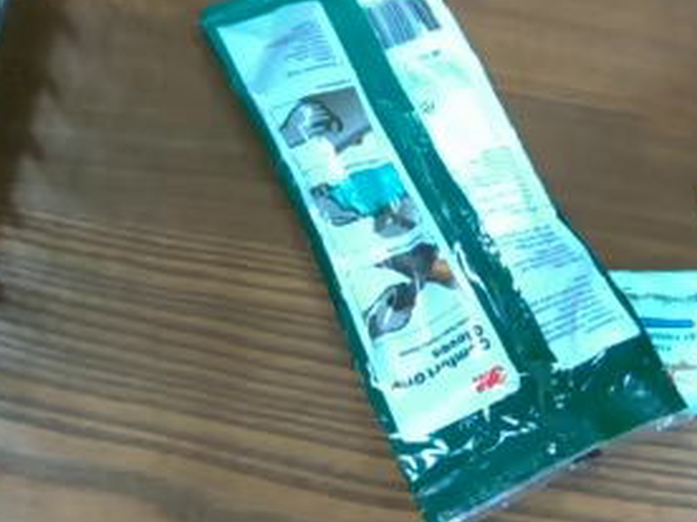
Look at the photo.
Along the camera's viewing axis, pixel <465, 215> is 15.9 inches out.
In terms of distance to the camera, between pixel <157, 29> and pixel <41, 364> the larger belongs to pixel <157, 29>.
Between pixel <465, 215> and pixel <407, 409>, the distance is 3.9 inches.
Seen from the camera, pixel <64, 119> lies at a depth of 16.1 inches.
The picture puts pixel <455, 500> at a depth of 14.2 inches.
